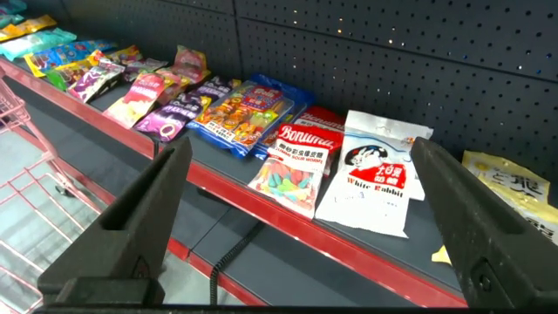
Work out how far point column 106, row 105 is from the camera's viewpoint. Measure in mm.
722mm
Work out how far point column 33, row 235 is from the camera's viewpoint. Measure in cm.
103.1cm
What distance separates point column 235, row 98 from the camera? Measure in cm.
65.4cm
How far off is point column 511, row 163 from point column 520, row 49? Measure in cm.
21.0cm
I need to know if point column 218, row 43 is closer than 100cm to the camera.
Yes
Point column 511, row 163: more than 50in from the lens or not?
No
